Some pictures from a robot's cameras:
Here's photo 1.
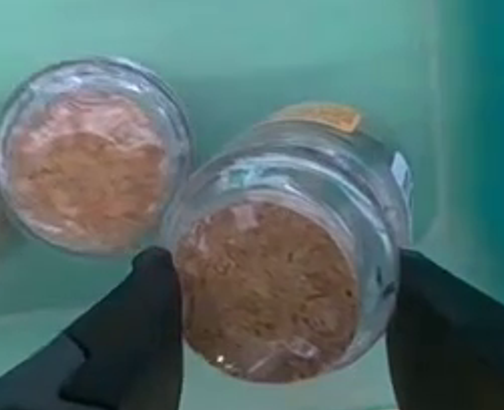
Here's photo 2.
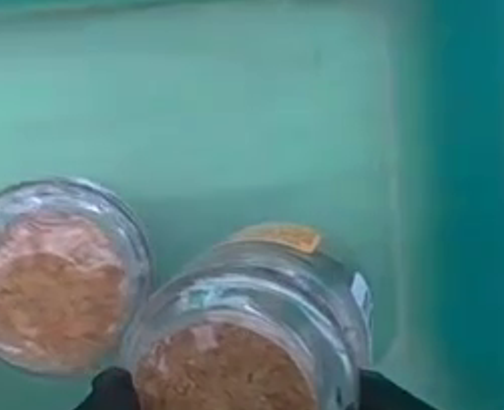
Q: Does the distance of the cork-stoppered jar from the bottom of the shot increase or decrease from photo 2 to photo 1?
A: Increase.
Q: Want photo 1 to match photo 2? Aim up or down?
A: Up.
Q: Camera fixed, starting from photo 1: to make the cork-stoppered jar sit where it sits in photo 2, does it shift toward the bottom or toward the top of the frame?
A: Toward the bottom.
